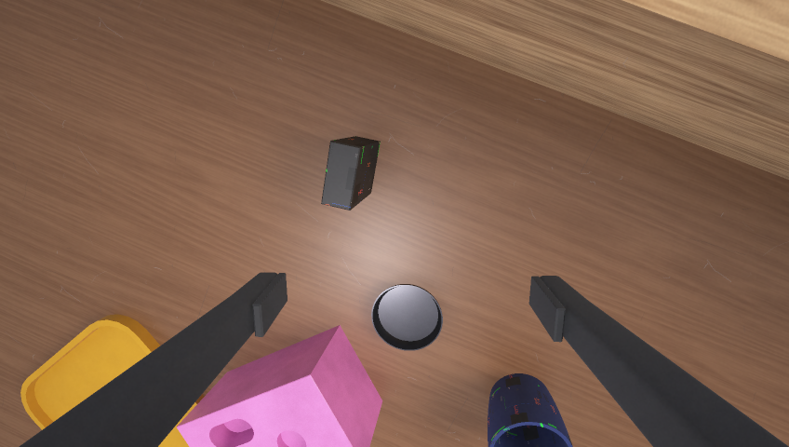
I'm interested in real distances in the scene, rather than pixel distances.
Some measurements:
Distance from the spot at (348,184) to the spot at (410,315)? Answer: 14.6 centimetres
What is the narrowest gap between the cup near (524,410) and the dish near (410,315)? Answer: 6.8 centimetres
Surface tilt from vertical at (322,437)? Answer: 90 degrees
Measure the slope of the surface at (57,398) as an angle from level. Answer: 0 degrees
